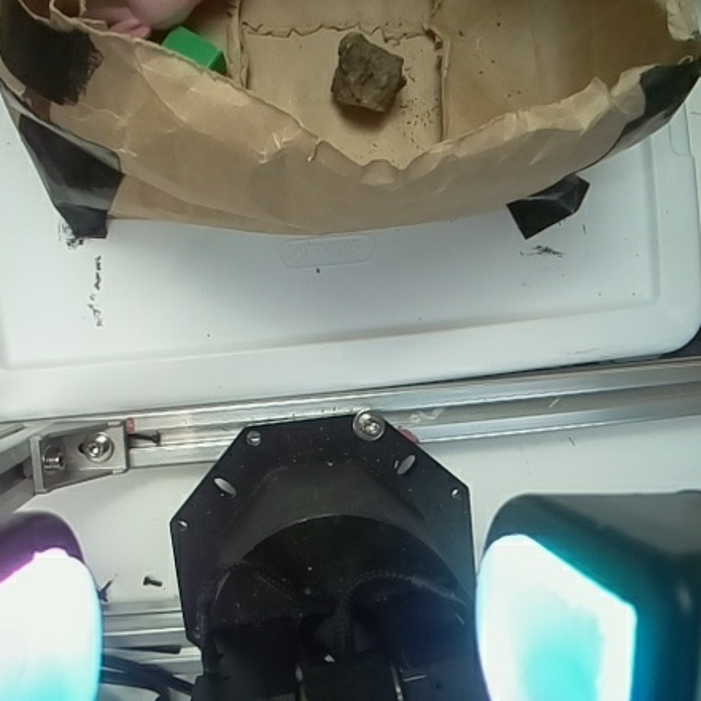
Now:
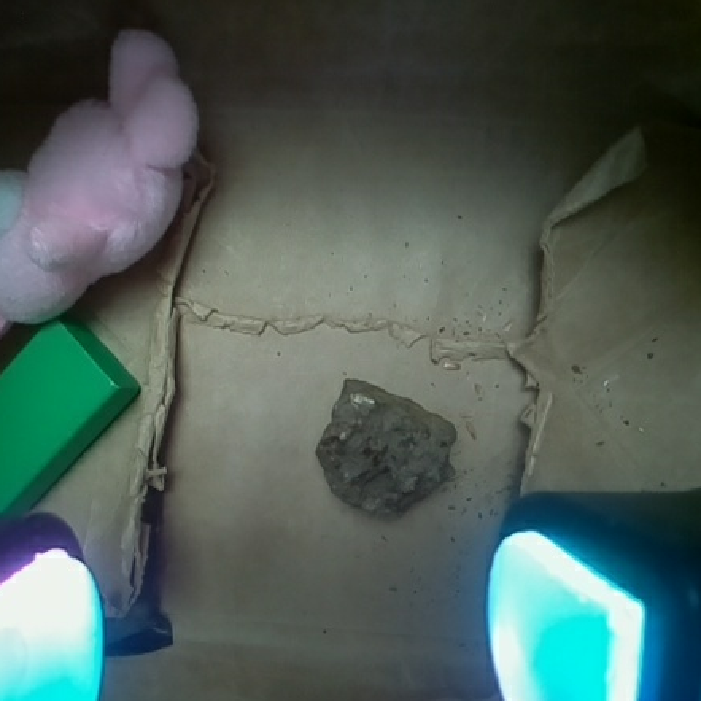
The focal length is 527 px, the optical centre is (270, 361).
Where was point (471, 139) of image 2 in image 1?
out of view
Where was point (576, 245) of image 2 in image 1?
out of view
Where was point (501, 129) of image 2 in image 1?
out of view
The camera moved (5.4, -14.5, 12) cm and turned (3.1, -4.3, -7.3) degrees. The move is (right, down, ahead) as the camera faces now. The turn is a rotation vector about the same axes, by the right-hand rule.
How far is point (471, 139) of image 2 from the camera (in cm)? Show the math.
Match in image 1: out of view, so can't triangulate
Depth by eye ≈ 14.6 cm
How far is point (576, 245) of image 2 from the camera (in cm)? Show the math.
Match in image 1: out of view, so can't triangulate
Depth by eye ≈ 13.5 cm
